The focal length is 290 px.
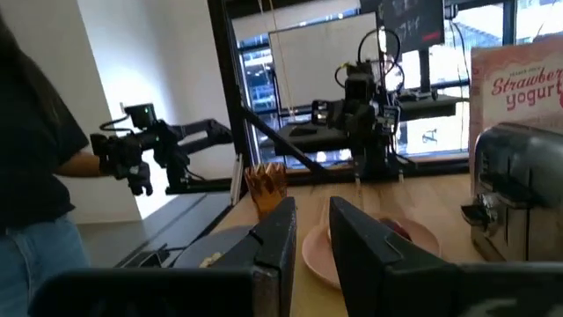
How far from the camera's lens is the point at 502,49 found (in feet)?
1.465

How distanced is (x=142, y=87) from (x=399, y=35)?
288.3 cm

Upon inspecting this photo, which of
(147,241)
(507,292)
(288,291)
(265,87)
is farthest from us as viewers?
(265,87)

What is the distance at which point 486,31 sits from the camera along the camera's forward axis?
129.37 inches

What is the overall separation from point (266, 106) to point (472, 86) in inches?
134.88

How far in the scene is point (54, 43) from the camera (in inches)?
104.99

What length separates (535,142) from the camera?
26.5 cm

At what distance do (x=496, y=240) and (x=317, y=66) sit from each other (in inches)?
126.18

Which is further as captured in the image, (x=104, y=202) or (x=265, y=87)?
(x=265, y=87)

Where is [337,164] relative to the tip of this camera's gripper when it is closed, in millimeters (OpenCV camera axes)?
(156, -5, 834)

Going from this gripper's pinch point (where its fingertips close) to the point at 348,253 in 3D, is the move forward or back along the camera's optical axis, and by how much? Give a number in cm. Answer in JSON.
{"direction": "back", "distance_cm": 2.8}

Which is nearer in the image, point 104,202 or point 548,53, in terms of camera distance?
point 548,53

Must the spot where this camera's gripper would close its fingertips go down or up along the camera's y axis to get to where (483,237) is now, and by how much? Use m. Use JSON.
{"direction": "down", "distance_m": 0.085}

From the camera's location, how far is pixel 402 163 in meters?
0.755

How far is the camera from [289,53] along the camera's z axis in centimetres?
334.1

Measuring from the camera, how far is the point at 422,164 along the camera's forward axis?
2.500ft

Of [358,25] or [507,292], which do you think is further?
[358,25]

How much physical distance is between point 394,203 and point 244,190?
417 millimetres

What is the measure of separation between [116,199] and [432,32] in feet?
10.737

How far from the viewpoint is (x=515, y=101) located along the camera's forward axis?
0.468 metres

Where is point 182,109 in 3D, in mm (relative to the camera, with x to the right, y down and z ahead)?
(-1317, -635, 3577)

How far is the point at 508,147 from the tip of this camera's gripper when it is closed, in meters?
0.297

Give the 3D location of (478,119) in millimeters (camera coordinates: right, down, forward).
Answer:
(334, -71, 493)

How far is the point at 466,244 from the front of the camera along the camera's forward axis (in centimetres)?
42.6

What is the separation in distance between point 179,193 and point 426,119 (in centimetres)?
88.5

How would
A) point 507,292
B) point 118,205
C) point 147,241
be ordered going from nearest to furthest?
point 507,292 → point 147,241 → point 118,205

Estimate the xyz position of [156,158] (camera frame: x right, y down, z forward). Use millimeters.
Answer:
(-403, -3, 873)
